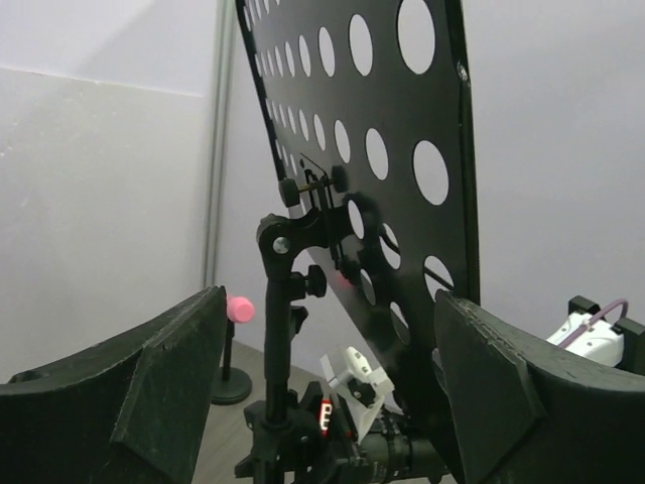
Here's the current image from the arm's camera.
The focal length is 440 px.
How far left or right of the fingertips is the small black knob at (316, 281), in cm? 1.3 centimeters left
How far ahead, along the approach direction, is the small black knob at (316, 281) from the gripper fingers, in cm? around 12.2 centimeters
